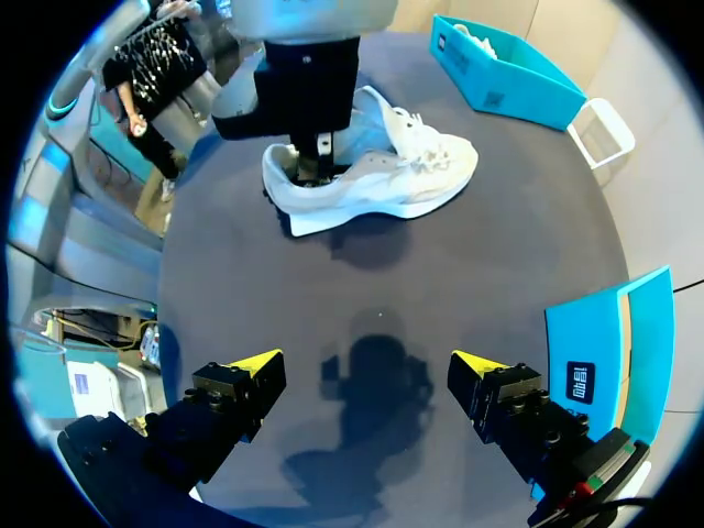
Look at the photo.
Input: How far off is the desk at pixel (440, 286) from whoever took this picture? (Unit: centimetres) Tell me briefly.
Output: I'd estimate 28.2 cm.
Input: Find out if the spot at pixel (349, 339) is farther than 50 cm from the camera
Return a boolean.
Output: False
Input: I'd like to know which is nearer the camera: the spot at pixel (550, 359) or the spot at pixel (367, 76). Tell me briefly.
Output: The nearer one is the spot at pixel (550, 359).
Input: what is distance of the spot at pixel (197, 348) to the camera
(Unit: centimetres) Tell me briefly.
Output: 27.1 cm, roughly.
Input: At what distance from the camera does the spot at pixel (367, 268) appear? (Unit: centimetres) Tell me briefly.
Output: About 29.1 cm.
